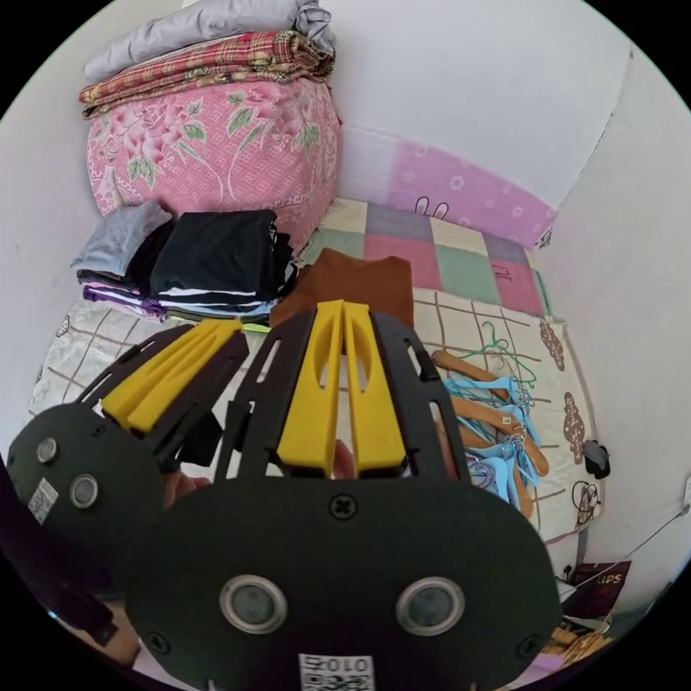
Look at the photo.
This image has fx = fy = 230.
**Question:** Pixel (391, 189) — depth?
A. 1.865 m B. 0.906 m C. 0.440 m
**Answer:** B. 0.906 m

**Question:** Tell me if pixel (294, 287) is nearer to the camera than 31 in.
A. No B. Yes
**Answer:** B. Yes

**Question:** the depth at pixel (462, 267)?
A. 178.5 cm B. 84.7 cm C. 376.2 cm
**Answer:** B. 84.7 cm

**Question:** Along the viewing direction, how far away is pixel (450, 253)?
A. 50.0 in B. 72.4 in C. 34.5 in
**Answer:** C. 34.5 in

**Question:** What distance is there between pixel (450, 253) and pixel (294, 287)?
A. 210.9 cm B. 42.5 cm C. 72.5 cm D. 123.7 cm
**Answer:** C. 72.5 cm

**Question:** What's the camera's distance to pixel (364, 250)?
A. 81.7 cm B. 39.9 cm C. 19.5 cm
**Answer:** A. 81.7 cm

